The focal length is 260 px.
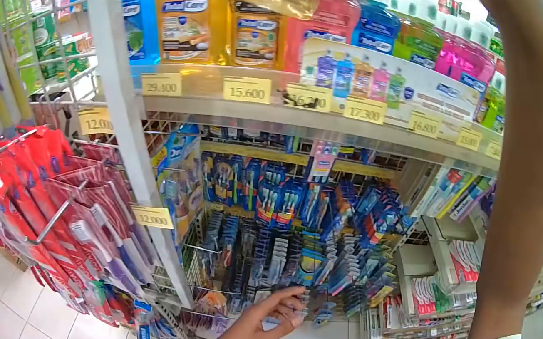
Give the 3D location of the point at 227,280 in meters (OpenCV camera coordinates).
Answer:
(-0.208, 0.560, 1.187)

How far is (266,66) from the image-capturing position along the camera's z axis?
30.1 cm

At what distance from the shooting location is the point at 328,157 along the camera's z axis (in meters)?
0.615

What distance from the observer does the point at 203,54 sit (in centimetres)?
26.1

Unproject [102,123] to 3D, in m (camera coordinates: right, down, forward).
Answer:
(-0.160, -0.046, 0.204)

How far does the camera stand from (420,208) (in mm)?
564

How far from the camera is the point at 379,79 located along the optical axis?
25.7 cm

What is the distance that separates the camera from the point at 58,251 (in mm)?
212

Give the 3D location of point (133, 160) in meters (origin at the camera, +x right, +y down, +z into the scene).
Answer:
(-0.128, -0.009, 0.213)

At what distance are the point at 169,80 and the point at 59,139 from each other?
140 mm

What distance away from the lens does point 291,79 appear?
10.35 inches

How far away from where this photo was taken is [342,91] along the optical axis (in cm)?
26.6

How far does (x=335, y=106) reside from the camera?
0.274 metres

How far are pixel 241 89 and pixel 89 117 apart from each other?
0.536 feet

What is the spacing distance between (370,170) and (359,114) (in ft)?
1.958
